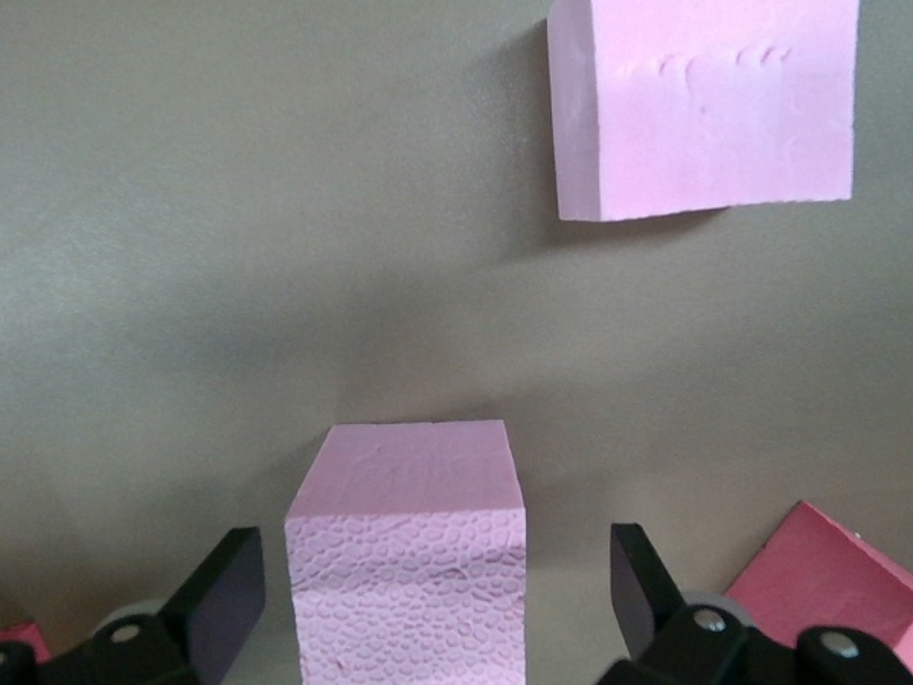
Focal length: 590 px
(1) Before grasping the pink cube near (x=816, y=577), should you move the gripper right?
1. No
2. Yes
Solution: 2. Yes
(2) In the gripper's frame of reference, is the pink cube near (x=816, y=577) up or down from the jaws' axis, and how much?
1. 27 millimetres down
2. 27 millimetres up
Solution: 1. 27 millimetres down
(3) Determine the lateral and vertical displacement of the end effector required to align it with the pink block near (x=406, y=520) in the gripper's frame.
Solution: 6 millimetres to the left, 13 millimetres up
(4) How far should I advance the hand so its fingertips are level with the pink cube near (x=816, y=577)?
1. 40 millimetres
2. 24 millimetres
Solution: 2. 24 millimetres
